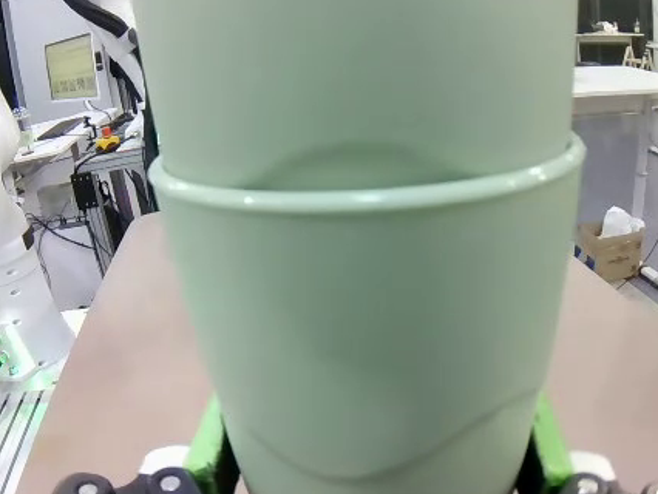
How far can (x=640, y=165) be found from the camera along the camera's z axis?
2.19m

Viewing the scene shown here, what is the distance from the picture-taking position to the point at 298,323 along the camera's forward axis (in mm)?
73

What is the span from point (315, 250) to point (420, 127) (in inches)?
0.76

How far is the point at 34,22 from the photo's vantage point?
3.73 meters

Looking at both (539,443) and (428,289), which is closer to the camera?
(428,289)

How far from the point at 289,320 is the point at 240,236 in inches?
0.52

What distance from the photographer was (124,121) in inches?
109.67

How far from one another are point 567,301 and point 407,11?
56.0 cm

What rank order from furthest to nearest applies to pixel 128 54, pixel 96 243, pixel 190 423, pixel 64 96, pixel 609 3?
pixel 609 3, pixel 64 96, pixel 96 243, pixel 128 54, pixel 190 423

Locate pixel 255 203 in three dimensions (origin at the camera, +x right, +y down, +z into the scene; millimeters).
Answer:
(-9, -5, 67)

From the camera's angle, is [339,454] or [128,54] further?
[128,54]

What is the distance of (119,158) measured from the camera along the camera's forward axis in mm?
2225

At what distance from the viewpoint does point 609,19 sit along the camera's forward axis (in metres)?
6.14

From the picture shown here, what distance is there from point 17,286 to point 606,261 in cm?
215.3

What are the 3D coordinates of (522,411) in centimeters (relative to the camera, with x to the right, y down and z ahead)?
(3.4, 2.9, 9.0)

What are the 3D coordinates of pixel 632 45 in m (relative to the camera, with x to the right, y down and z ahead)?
(3.944, -2.614, 6.111)

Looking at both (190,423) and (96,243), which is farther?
(96,243)

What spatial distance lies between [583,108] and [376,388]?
1912mm

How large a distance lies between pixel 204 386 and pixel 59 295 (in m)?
2.23

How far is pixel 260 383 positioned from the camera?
0.08 meters

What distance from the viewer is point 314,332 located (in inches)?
2.89

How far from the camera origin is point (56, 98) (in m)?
3.18

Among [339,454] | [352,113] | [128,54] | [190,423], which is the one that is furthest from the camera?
[128,54]
